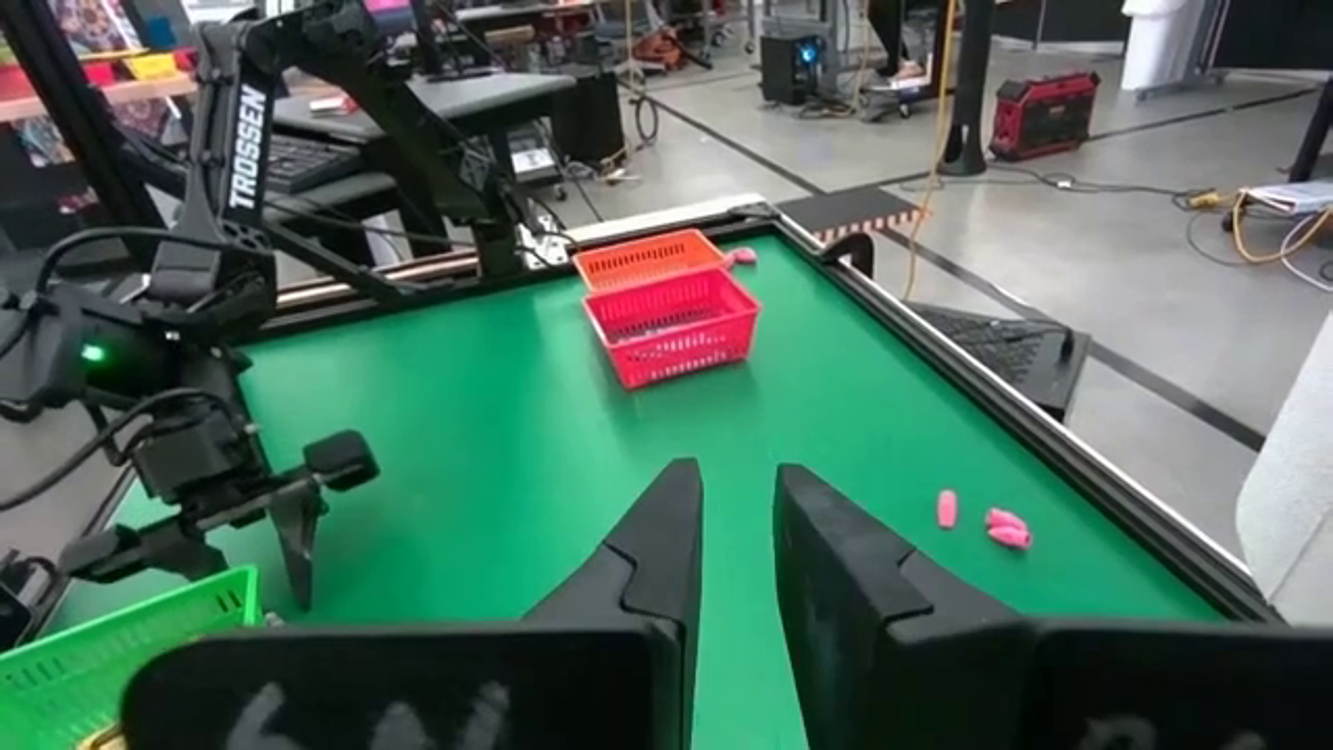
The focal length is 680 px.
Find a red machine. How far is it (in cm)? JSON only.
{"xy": [1044, 113], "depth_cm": 338.9}
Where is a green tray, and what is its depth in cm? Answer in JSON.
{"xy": [67, 676], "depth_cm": 39.5}
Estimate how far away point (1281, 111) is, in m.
3.690
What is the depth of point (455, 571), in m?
0.468
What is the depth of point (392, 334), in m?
0.764
